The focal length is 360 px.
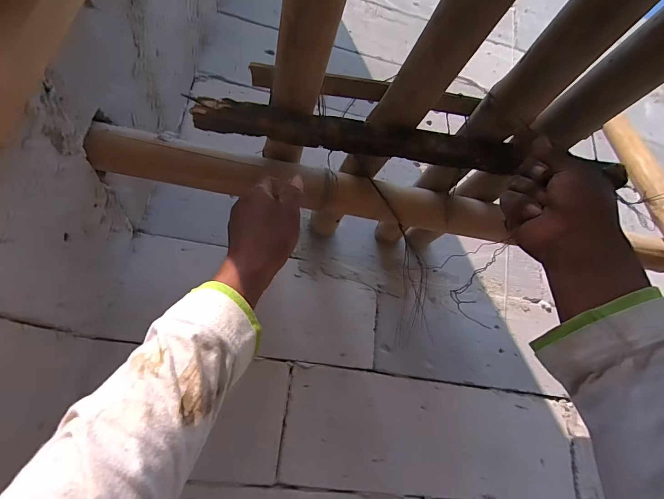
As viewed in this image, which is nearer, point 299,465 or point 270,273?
point 270,273

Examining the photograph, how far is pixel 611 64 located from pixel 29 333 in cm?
67.5

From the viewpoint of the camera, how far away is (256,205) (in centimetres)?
32.8

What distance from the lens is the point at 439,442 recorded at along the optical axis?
2.299 feet

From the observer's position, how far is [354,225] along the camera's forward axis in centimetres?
77.9

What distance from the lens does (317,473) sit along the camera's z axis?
627mm

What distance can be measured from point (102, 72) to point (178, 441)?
443 mm

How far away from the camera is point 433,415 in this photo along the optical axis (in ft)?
2.344

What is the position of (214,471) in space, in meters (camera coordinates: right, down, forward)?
(-0.196, 0.371, 0.596)

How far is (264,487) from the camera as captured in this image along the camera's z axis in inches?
23.95

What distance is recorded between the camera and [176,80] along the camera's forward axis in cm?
71.2

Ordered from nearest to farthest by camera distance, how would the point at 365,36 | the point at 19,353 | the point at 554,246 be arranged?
1. the point at 554,246
2. the point at 19,353
3. the point at 365,36

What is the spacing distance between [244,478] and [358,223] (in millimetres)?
522

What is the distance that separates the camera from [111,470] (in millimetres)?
165

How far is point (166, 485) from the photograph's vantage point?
0.617 ft

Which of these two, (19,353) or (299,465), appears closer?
(19,353)

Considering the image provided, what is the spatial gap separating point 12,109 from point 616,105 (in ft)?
1.860

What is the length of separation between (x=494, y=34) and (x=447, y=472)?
89.0 centimetres

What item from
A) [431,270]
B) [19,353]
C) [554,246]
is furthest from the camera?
[431,270]

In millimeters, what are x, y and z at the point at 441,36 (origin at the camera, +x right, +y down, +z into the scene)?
(99, -192, 321)

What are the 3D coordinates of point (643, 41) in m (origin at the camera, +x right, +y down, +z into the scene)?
(0.280, -0.187, 0.321)

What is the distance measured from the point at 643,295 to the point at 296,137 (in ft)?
1.126

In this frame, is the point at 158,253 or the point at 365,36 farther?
the point at 365,36
